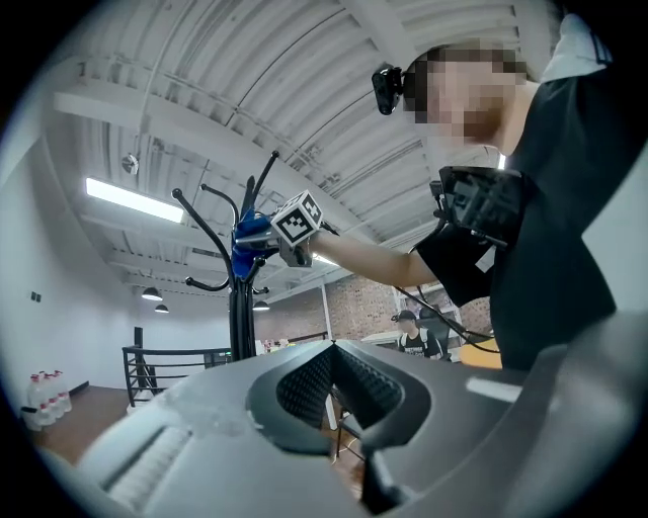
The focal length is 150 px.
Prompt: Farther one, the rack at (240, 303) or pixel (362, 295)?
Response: pixel (362, 295)

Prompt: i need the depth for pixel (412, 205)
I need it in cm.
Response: 266

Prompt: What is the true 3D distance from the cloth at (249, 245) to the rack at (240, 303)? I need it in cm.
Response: 13

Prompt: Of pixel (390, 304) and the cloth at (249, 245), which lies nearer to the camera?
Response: cloth at (249, 245)

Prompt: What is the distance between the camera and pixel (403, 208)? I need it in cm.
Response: 272

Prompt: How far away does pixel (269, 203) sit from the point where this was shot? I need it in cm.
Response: 212

